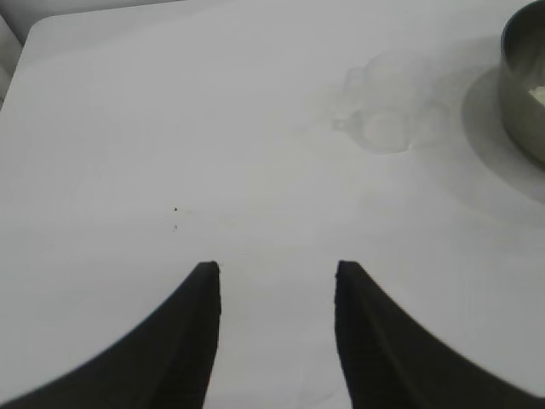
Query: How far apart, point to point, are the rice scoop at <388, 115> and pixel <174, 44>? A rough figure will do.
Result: Looks like 29 cm.
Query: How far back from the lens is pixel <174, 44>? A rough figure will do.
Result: I'd estimate 57 cm.
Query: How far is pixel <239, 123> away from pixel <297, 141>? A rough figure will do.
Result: Somewhere around 7 cm.
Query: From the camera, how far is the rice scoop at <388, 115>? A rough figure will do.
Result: It's 47 cm away.
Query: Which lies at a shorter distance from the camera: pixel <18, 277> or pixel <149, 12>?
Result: It's pixel <18, 277>.
